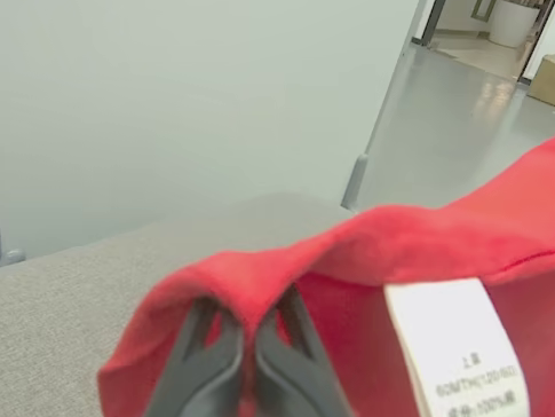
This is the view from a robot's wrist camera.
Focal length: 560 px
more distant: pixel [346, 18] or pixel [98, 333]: pixel [346, 18]
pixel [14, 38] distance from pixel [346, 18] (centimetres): 55
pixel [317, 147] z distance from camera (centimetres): 105
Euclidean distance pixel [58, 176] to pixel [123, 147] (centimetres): 10
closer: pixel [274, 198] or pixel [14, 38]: pixel [14, 38]
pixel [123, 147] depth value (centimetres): 74
